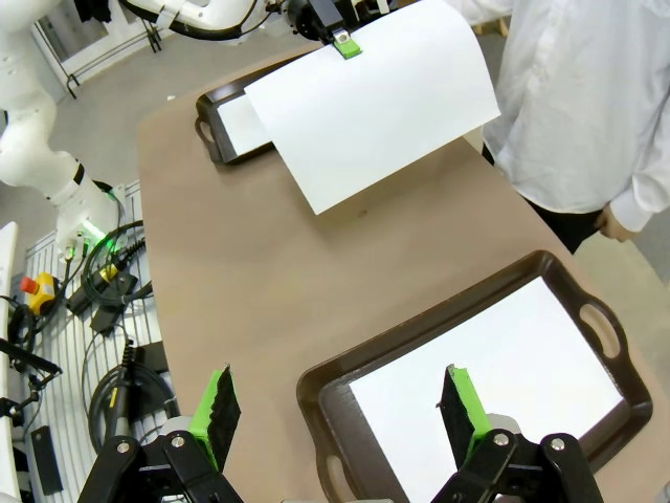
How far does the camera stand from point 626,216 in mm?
542

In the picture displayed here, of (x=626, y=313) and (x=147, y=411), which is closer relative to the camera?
(x=147, y=411)

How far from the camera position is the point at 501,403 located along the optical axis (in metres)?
0.399

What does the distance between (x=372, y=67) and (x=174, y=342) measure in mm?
460

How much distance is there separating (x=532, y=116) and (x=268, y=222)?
0.497 metres

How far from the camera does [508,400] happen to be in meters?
0.400

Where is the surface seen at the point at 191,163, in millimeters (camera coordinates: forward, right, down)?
(714, -295, -196)

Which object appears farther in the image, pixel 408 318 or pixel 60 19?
pixel 60 19

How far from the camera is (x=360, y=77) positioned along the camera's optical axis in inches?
15.99

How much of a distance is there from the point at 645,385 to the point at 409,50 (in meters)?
0.518

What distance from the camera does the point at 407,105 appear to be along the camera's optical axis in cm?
42.4

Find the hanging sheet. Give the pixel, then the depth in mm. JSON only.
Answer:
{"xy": [372, 100], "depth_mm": 415}

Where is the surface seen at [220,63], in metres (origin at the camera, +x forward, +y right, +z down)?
(2.678, -0.937, -1.596)

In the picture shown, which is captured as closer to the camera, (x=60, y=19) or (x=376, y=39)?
(x=376, y=39)

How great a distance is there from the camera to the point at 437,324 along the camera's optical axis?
463mm

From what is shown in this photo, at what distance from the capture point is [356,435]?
41.0 cm

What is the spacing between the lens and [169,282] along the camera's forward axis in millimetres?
571

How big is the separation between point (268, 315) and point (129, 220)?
1.866 ft
